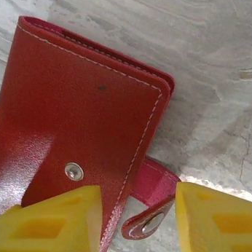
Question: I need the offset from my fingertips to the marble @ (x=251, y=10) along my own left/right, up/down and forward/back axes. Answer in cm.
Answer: 4.5 cm right / 5.2 cm up / 4.6 cm forward

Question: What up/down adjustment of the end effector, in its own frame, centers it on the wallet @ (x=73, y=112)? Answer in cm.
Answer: 1.3 cm up

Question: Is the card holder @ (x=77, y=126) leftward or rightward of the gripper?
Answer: Left

